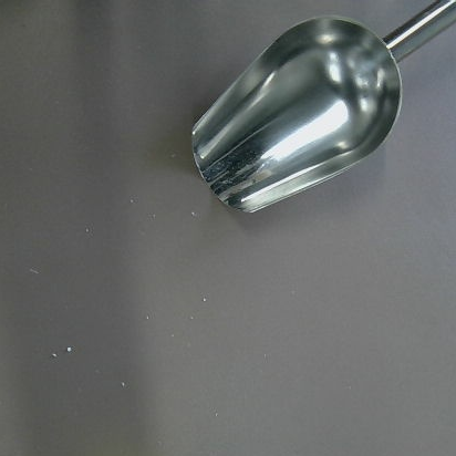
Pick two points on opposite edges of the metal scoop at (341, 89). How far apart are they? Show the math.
Real size ≈ 9.3 cm
Opposite edges: (283, 34), (388, 134)
Size in pixels = √((388 - 283)² + (134 - 34)²) = 145 px
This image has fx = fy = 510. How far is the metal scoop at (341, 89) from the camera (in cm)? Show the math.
Distance from the camera = focal length · real size / size in pixels = 510 · 9.3 / 145 = 32.7 cm
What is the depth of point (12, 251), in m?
0.358
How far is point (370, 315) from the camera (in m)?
0.385
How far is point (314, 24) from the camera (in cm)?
32.8
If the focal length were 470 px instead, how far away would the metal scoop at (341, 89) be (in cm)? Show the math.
Distance from the camera = focal length · real size / size in pixels = 470 · 9.3 / 145 = 30.1 cm
